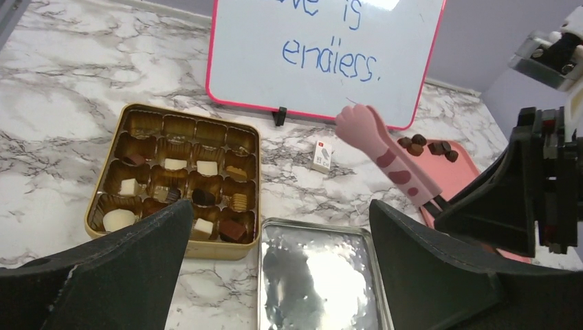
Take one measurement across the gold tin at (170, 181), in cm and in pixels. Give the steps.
Actual size ≈ 18.1 cm
Edge pixels: (102, 168), (259, 199)
Apparent size = sqrt((259 - 102)^2 + (199 - 168)^2) = 160 px
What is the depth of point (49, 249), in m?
0.314
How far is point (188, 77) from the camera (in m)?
0.517
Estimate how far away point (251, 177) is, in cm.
41.0
